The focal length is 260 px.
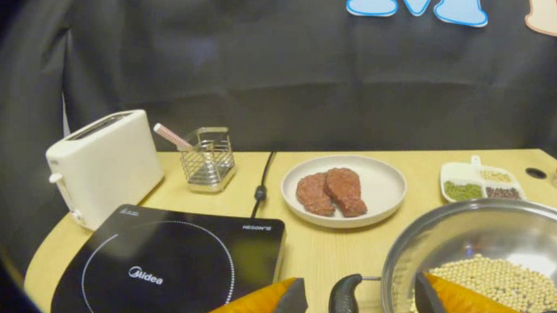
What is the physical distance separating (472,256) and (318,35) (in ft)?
1.911

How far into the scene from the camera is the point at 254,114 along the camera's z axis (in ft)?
2.153

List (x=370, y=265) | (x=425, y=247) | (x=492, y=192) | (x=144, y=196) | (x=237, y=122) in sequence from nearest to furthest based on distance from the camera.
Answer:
(x=425, y=247)
(x=370, y=265)
(x=492, y=192)
(x=144, y=196)
(x=237, y=122)

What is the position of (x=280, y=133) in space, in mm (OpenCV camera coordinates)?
(4, -67, 672)

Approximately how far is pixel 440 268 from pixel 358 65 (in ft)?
1.701

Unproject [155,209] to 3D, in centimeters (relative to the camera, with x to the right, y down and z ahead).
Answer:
(-19.5, 8.8, 35.9)

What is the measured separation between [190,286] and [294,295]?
148 millimetres

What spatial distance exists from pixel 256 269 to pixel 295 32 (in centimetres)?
55.0

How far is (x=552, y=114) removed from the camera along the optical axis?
44.8 cm

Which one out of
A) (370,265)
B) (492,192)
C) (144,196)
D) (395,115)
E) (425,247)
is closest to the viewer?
(425,247)

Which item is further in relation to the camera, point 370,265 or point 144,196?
point 144,196

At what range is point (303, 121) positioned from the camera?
25.44 inches

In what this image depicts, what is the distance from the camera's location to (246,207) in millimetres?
447

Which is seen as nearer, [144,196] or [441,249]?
[441,249]

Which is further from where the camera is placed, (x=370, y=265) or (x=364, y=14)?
(x=364, y=14)

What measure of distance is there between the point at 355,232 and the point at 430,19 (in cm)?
57.7

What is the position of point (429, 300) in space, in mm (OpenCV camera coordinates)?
(70, 88, 98)

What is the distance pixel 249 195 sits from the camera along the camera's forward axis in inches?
19.13

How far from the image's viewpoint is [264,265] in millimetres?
248

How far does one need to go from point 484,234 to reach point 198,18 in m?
0.773

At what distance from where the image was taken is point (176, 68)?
2.062 ft

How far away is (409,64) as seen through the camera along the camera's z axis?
1.737ft

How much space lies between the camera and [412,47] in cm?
51.0
